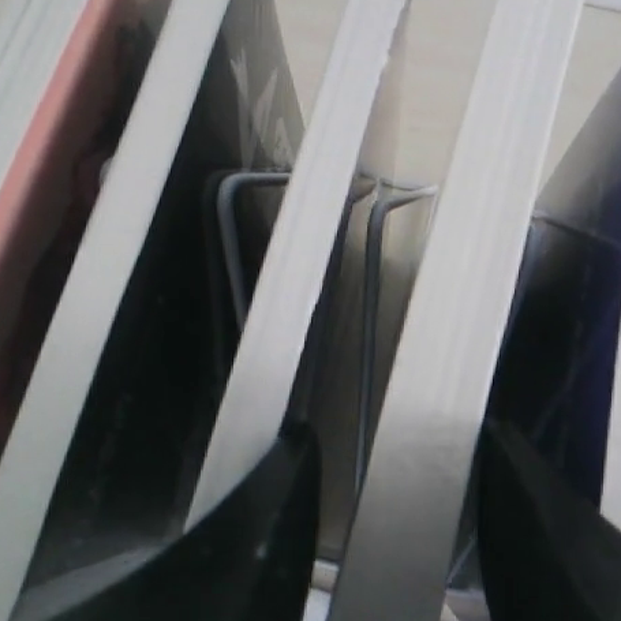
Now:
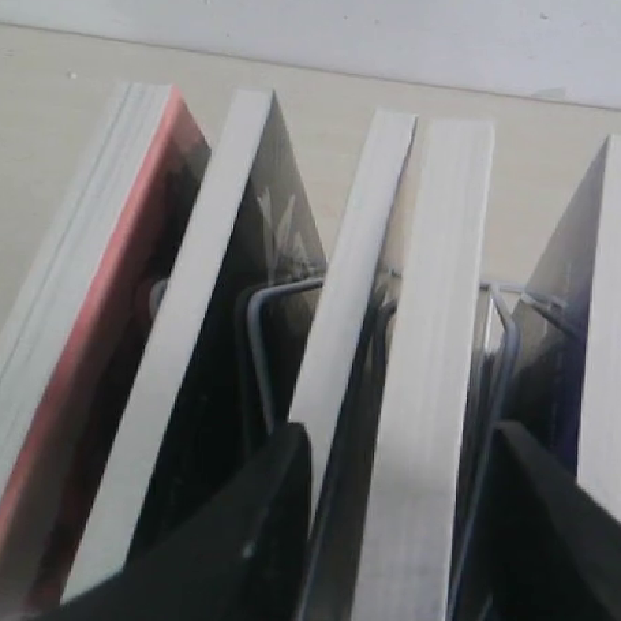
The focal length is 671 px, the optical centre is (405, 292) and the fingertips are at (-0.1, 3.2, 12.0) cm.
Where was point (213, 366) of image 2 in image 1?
[172, 261]
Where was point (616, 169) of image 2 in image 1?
out of view
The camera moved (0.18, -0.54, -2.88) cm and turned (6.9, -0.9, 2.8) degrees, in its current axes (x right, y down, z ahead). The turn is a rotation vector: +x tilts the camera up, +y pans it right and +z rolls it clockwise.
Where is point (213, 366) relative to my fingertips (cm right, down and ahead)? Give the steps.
Match in image 1: (172, 261)
Lens distortion: small
Without the rotation = (172, 261) rotated by (-6.9, 0.9, -2.8) degrees = (184, 353)
Disparity in x = 184 - 213 = -29 px
Pixels from centre = 184 - 405 = -221 px
Depth = (focal length * move right - pixels from centre * move ahead) / disparity = (671 * 0.18 - (-221) * (-2.88)) / (-29) = (120.78 - 636.48) / (-29) = -515.7 / (-29) = 17.8 cm
Right of the camera = (x - centre x) * depth / focal length = (213 - 405) * 17.8 / 671 = -5.1 cm
Down from the camera = (y - centre y) * depth / focal length = (366 - 292) * 17.8 / 671 = 2.0 cm
From the fingertips = (right, down, depth) - fingertips = (-5.1, 2.0, 17.8) - (-0.1, 3.2, 12.0) = (-5.0, -1.2, 5.8) cm
Between the fingers? no
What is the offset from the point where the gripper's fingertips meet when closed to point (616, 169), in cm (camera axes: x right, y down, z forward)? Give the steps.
Match in image 1: out of view, so can't triangulate
Depth by eye ≈ 17.0 cm
Right of the camera = (x - centre x) * depth / focal length = (616 - 405) * 17.0 / 671 = 5.3 cm
Down from the camera = (y - centre y) * depth / focal length = (169 - 292) * 17.0 / 671 = -3.1 cm
From the fingertips = (right, down, depth) - fingertips = (5.3, -3.1, 17.0) - (-0.1, 3.2, 12.0) = (5.4, -6.3, 5.0) cm
Between the fingers? no
